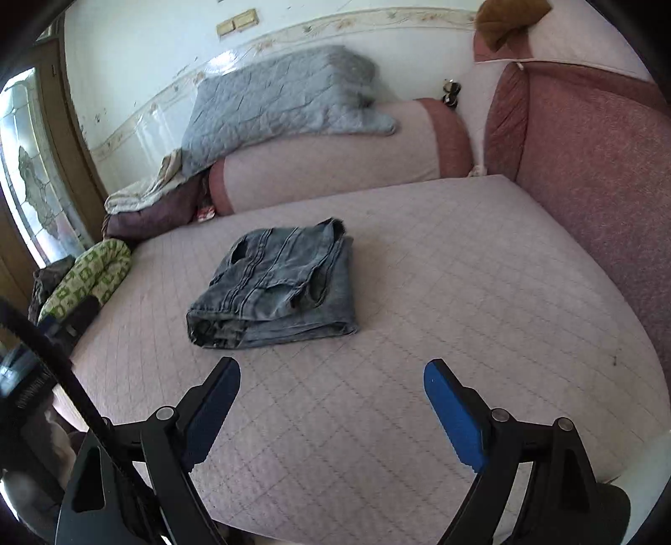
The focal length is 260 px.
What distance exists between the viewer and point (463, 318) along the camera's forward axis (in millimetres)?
269

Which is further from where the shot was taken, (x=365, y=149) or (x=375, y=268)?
(x=365, y=149)

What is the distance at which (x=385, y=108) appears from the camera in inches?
22.81

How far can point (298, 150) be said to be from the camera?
2.066ft

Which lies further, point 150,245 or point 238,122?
point 150,245

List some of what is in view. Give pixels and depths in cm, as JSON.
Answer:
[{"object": "pink quilted daybed", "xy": [420, 273], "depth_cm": 34.5}, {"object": "jeans", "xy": [277, 284], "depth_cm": 30.8}]

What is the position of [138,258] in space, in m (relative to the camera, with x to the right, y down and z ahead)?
(-0.654, -0.100, 0.687)

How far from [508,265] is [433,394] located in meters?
0.308

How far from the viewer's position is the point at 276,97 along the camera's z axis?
549 millimetres

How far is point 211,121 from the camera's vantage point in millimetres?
608

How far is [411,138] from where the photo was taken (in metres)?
0.561

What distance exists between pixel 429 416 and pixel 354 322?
13.1 centimetres

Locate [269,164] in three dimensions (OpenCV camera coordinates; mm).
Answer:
(-179, -351, 658)

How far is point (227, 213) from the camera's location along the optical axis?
2.492ft

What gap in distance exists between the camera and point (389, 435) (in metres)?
0.197

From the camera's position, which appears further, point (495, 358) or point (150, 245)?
point (150, 245)

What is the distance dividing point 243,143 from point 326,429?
0.754 m

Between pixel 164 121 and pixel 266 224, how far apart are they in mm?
866
